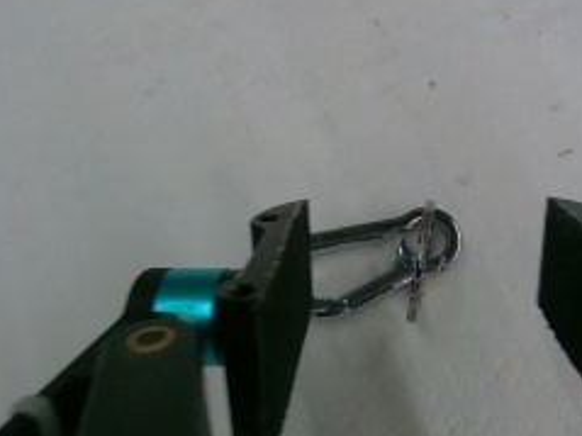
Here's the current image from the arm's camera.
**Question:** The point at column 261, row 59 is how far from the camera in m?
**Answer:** 0.165

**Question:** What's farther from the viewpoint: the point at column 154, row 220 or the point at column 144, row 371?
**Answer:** point at column 154, row 220

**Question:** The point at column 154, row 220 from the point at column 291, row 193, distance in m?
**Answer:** 0.038

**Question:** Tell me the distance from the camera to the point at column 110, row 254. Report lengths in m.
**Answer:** 0.151

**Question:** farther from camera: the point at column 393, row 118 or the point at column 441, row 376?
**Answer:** point at column 393, row 118

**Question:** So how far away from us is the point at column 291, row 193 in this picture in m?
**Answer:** 0.151

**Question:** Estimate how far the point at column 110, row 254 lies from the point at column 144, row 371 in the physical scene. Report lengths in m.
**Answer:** 0.091

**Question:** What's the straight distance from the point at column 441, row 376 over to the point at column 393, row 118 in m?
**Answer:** 0.075

